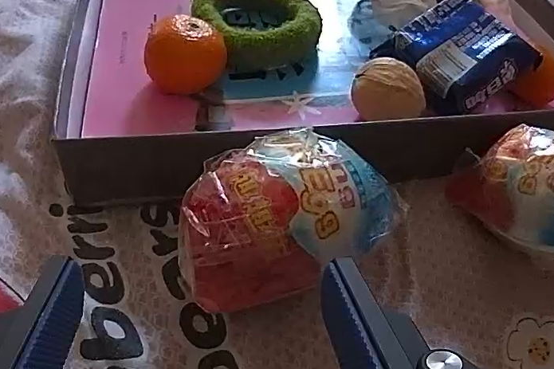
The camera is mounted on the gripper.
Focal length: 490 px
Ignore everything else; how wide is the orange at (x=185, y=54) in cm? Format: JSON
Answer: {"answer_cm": 3.9}
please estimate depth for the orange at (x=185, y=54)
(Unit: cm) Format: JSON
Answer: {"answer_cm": 22.4}
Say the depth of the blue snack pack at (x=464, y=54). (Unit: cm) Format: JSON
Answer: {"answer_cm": 21.5}
